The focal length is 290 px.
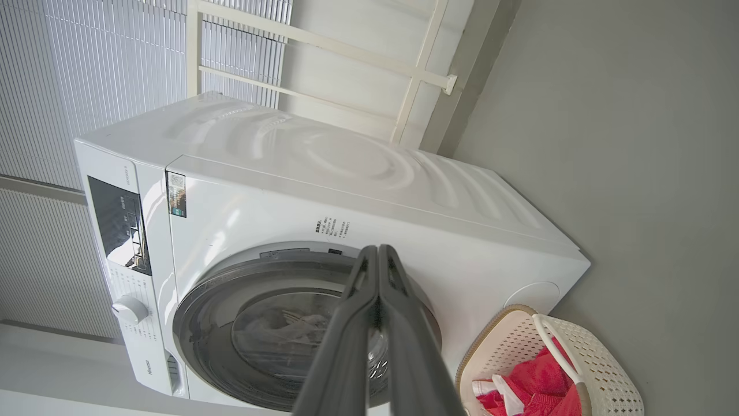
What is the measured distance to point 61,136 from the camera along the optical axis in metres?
1.34

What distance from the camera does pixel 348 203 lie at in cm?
43.9

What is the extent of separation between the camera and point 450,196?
59.6 centimetres

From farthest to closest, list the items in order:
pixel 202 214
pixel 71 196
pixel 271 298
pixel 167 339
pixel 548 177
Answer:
pixel 71 196 > pixel 548 177 > pixel 167 339 > pixel 271 298 > pixel 202 214

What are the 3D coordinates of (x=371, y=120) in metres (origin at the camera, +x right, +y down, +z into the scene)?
(0.015, -0.549, 1.406)

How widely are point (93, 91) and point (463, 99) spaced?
5.473 ft

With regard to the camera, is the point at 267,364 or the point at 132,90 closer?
the point at 267,364

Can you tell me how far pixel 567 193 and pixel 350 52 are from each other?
3.385 ft

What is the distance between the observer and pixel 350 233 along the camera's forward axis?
0.45 metres

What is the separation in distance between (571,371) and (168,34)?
5.598ft

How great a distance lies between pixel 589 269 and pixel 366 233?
45.1 cm

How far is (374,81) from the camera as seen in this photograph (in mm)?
1328

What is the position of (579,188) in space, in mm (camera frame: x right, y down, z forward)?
(459, -93, 606)

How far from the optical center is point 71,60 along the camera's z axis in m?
1.18

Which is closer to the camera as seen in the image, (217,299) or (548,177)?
(217,299)

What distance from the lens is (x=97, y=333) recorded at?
1.92m

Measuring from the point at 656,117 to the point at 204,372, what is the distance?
97.4 cm

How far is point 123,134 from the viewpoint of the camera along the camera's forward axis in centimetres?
42.1

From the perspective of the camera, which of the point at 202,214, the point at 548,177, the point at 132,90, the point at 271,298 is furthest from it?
the point at 132,90

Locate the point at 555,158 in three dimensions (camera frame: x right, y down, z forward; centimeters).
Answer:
(46.4, -17.9, 69.3)

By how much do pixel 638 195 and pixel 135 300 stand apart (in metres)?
0.92

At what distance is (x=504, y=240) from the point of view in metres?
0.48

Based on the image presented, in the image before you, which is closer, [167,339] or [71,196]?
[167,339]
